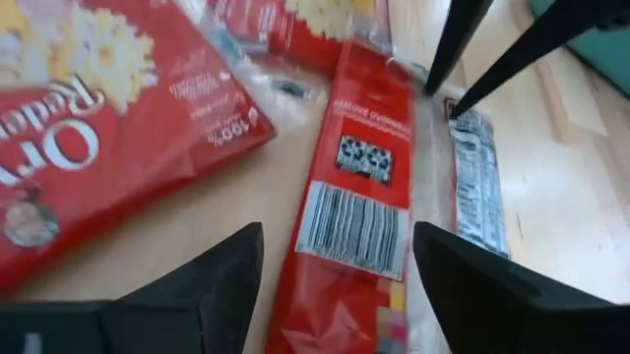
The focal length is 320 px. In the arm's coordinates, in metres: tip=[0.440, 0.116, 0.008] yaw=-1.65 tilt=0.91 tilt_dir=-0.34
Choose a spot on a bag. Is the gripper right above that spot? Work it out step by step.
Bag: pixel (351, 206)
Spot straight below the gripper: (337, 237)
Gap right in the image ≈ 0.006 m
Gap up in the image ≈ 0.013 m
Image right, in the arm's axes = (cos(yaw), sin(yaw)) = (cos(-1.65), sin(-1.65)) = (-0.079, -0.997)
Image up, in the arm's axes = (-sin(yaw), cos(yaw)) = (0.997, -0.079)
Move = gap right * image right + gap up * image up = 0.006 * (-0.079, -0.997) + 0.013 * (0.997, -0.079) = (0.012, -0.007) m
New position = tip + move = (0.440, 0.116) + (0.012, -0.007) = (0.452, 0.109) m
Length of the move = sqrt(0.012^2 + (-0.007)^2) = 0.014 m
Lined up (within 0.02 m)? 0.014 < 0.02, so yes
